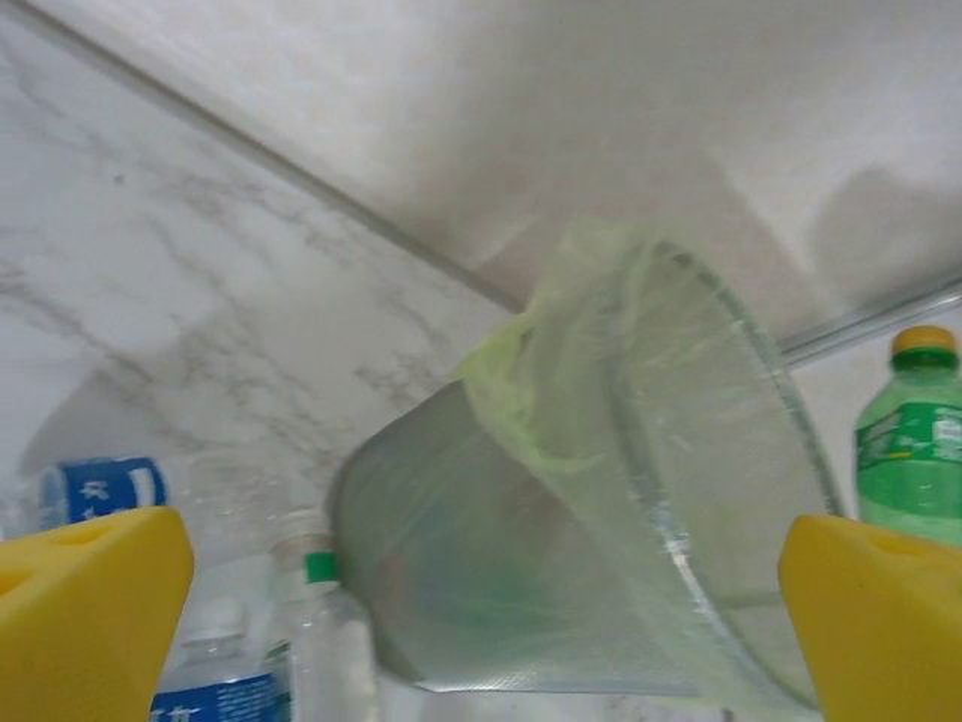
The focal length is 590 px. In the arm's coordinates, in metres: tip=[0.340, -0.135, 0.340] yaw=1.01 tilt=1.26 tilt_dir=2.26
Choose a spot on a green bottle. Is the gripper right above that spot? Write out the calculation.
Green bottle: pixel (910, 429)
Going straight down, the gripper lands at: (19, 687)
Gap right in the picture ≈ 0.267 m
Gap up in the picture ≈ 0.112 m
Picture right, in the arm's axes = (cos(yaw), sin(yaw)) = (cos(1.01), sin(1.01)) = (0.532, 0.847)
Picture up, in the arm's axes = (-sin(yaw), cos(yaw)) = (-0.847, 0.532)
Move = gap right × picture right + gap up × picture up = 0.267 × (0.532, 0.847) + 0.112 × (-0.847, 0.532) = (0.047, 0.286) m
New position = tip + move = (0.340, -0.135) + (0.047, 0.286) = (0.387, 0.151) m
Distance to move = √(0.047² + 0.286²) = 0.290 m
Lined up (within 0.02 m)? 0.290 ≥ 0.02, so no
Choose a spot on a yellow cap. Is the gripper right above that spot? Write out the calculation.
Yellow cap: pixel (920, 337)
Going straight down, the gripper lands at: (19, 687)
Gap right in the picture ≈ 0.283 m
Gap up in the picture ≈ 0.167 m
Picture right, in the arm's axes = (cos(yaw), sin(yaw)) = (cos(1.01), sin(1.01)) = (0.532, 0.847)
Picture up, in the arm's axes = (-sin(yaw), cos(yaw)) = (-0.847, 0.532)
Move = gap right × picture right + gap up × picture up = 0.283 × (0.532, 0.847) + 0.167 × (-0.847, 0.532) = (0.009, 0.329) m
New position = tip + move = (0.340, -0.135) + (0.009, 0.329) = (0.349, 0.194) m
Distance to move = √(0.009² + 0.329²) = 0.329 m
Lined up (within 0.02 m)? 0.329 ≥ 0.02, so no
